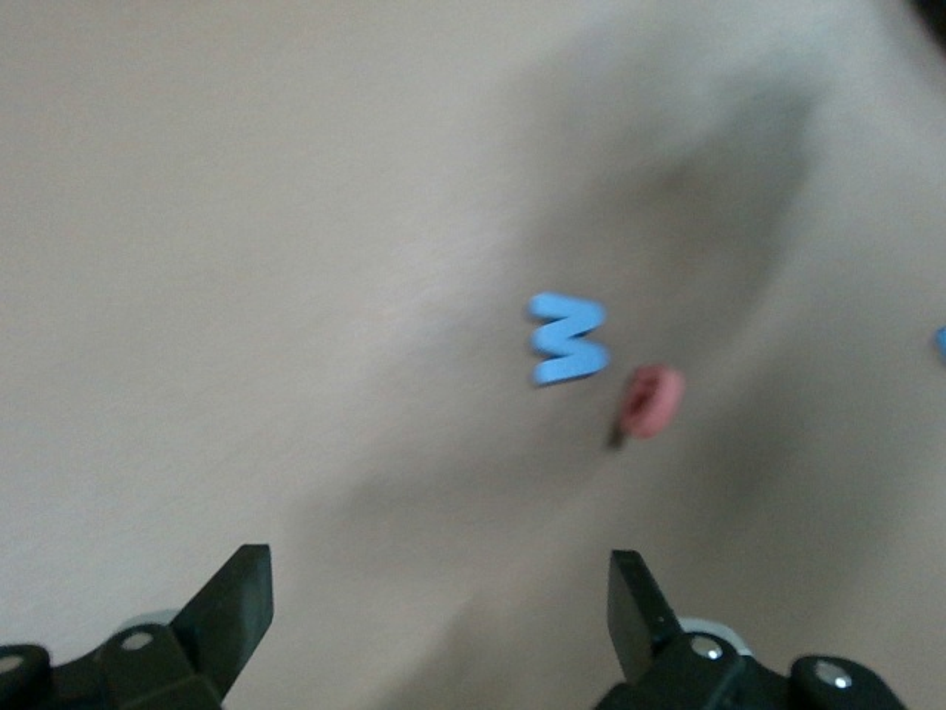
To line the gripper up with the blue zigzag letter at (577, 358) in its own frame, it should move 53 millimetres right and 56 millimetres up.
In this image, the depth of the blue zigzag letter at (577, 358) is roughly 246 millimetres.
